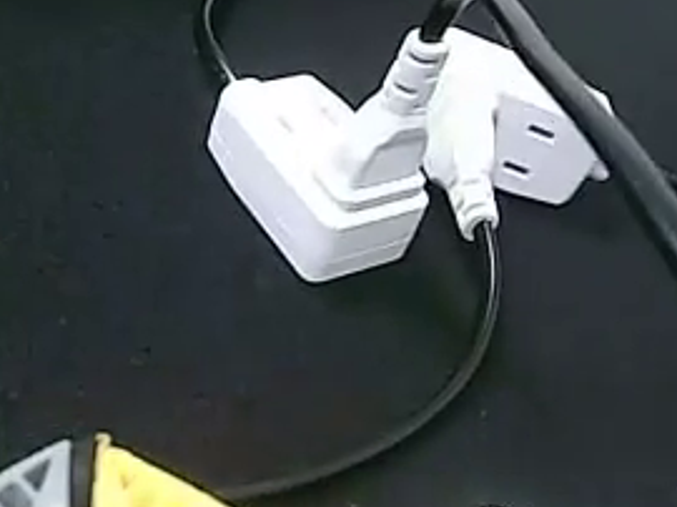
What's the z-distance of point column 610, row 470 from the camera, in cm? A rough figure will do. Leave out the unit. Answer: 24
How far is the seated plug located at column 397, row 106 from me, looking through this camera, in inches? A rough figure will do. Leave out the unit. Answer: 9
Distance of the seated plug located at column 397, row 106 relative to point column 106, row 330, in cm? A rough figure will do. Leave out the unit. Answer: 7
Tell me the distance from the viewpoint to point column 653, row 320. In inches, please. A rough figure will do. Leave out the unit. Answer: 11
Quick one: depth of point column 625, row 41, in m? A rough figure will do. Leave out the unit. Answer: 0.39
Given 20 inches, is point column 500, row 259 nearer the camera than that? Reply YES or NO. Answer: YES.
